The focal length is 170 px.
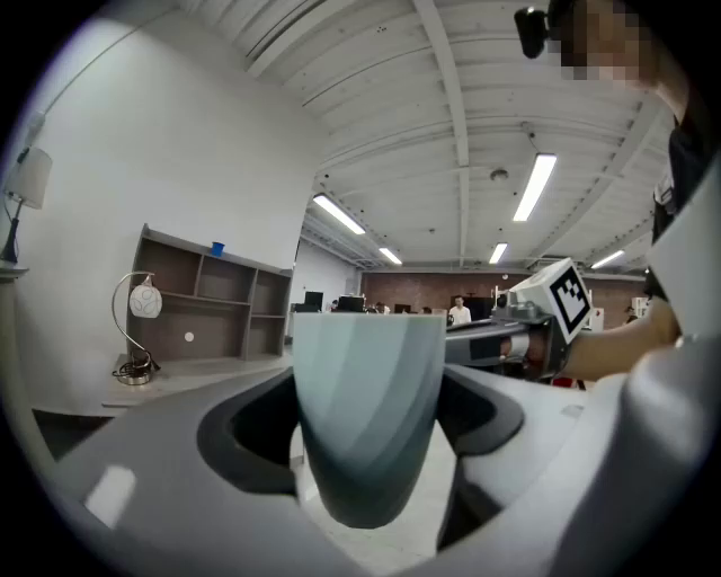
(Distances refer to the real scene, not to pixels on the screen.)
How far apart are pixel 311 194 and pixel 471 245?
3.833 metres

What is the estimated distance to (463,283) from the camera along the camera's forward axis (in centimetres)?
470.3

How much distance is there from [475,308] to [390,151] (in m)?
4.632

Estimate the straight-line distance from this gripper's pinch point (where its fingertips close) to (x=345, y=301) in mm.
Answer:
3306

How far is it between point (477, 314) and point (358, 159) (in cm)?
486.0

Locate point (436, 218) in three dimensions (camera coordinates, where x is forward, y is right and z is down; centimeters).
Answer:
(294.6, 140.7, -134.5)

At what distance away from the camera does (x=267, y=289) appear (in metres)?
1.086

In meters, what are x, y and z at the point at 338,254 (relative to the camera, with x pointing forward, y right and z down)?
(4.676, -0.672, -0.971)

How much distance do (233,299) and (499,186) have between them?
3.218 metres

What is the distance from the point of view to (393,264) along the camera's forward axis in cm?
532.3

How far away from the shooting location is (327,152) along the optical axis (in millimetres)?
1785

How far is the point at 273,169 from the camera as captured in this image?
1018mm

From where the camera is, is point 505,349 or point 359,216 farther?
point 359,216

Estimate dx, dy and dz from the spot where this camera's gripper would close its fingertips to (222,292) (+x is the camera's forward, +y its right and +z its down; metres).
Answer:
(0.713, -0.820, -0.031)

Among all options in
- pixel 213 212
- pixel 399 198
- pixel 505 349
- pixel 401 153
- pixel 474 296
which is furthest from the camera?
pixel 474 296

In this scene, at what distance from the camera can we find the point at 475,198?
7.170 ft

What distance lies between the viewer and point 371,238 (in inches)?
155.39

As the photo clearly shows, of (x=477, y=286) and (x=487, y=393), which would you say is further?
(x=477, y=286)

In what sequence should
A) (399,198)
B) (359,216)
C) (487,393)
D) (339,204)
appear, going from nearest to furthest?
1. (487,393)
2. (399,198)
3. (339,204)
4. (359,216)

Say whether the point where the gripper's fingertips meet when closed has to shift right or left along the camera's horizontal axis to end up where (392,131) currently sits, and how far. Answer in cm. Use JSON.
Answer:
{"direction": "right", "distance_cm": 31.1}

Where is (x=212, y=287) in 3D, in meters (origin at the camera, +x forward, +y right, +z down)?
(0.770, -0.841, -0.004)

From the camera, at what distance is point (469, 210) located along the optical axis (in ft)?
8.241

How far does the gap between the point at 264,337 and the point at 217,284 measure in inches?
18.66

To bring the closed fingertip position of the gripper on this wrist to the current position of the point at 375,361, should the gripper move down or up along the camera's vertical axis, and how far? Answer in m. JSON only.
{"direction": "up", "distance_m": 0.030}

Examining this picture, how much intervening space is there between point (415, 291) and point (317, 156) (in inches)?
180.40

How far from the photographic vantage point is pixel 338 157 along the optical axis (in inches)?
70.90

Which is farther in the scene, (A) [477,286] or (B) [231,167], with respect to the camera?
(A) [477,286]
